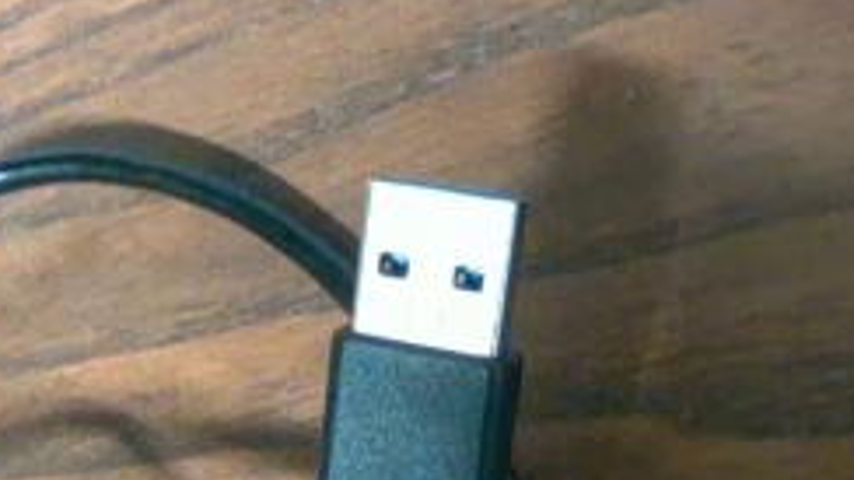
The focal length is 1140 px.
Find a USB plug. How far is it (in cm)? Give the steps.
Pixel: (421, 415)
Opposite edges: (328, 420), (509, 441)
Size in the image = √((509 − 328)² + (441 − 420)²) = 182 px
Physical size ≈ 1.5 cm
Depth = focal length × physical size ÷ size in the image = 1140 × 1.5 ÷ 182 = 9.4 cm
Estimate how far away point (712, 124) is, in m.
0.112
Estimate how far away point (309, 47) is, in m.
0.132
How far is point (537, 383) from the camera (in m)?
0.117
